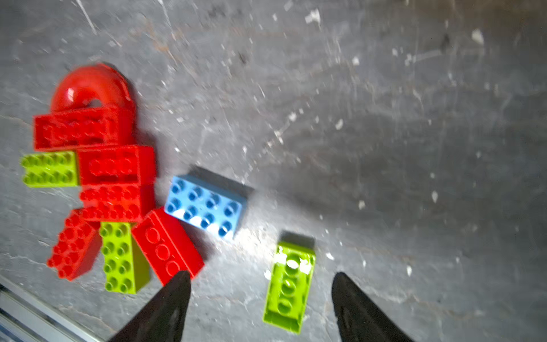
Is the lone green brick seen at (289,285) left or right of the robot hand?
right
Along the approach vector, what's the offset from the TCP to the lone green brick seen at (289,285)?
0.040m
